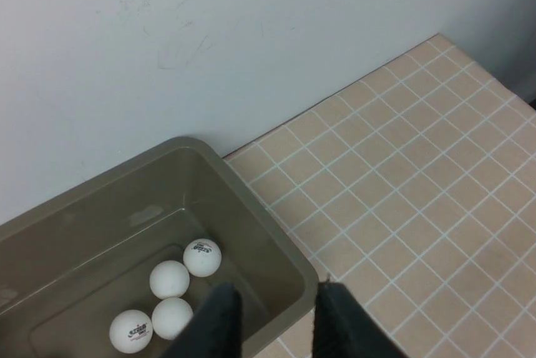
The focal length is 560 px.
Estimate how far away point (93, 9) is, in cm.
40.2
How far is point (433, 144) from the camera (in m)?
0.748
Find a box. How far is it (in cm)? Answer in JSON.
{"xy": [278, 245], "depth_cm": 53.7}
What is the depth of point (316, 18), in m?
0.608
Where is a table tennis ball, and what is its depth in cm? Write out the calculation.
Location: (131, 330)
Edges: (113, 344), (149, 318)
Apparent size = √((149 - 113)² + (344 - 318)²) = 44 px
Real size ≈ 4.0 cm
Depth = focal length · real size / apparent size = 560 · 4.0 / 44 = 50.9 cm
